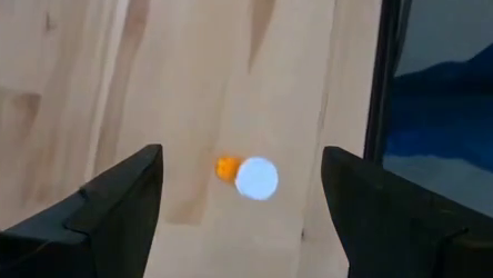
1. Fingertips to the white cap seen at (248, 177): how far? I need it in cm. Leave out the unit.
13.0
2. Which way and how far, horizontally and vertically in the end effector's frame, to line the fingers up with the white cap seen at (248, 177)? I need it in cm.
1.0 to the right; 7.2 down
